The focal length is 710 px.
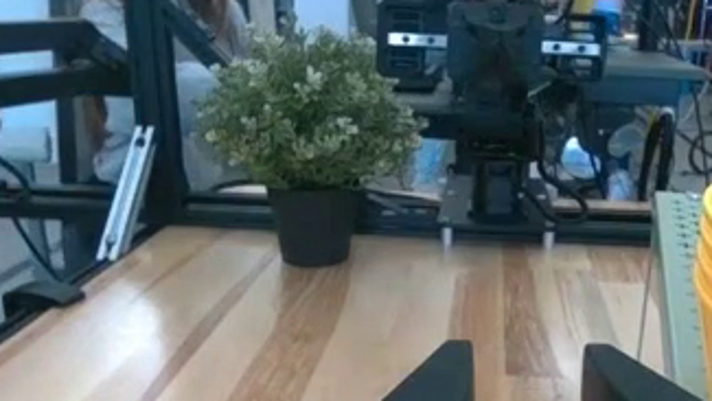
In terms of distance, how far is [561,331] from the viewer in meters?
0.536

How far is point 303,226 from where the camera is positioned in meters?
0.667

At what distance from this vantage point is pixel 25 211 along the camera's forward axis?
846mm

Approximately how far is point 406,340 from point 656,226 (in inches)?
9.05

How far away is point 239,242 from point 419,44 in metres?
0.286

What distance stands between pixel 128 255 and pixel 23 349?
0.640 feet

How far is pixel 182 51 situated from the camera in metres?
0.805

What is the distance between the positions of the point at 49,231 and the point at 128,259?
19.0cm

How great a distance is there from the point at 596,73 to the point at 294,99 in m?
0.250

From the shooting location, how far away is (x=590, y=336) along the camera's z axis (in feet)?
1.725

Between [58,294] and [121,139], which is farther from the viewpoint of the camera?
[121,139]

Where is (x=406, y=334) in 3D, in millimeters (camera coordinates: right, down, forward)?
(40, 103, 541)

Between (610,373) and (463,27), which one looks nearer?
(610,373)

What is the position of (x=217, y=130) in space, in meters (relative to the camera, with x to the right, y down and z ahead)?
(-0.113, -0.058, 0.630)

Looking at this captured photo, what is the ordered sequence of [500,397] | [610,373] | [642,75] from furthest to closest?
1. [642,75]
2. [500,397]
3. [610,373]

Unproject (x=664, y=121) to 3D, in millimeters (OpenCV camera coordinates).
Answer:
(729, -188, 1611)

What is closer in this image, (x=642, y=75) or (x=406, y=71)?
(x=406, y=71)

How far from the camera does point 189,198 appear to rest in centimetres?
84.2

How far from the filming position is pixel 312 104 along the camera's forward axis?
60.8cm

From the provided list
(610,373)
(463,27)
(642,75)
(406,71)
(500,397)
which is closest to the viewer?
(610,373)

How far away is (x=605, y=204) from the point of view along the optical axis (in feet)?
2.684

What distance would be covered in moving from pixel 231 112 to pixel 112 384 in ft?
0.807

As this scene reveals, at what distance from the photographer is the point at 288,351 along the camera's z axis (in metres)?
0.519
